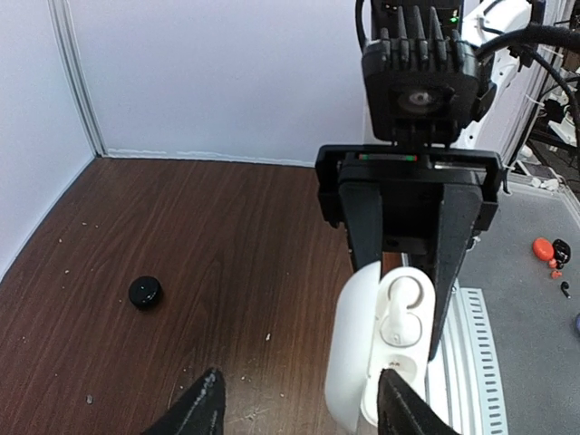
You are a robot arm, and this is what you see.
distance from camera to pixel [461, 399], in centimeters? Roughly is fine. around 30 centimeters
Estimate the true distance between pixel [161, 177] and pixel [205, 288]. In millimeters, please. around 298 millimeters
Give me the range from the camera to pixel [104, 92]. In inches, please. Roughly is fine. around 23 inches
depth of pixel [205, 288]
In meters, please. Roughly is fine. around 0.41 meters
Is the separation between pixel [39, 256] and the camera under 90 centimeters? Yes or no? yes
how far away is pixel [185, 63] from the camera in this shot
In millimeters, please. around 532 millimeters
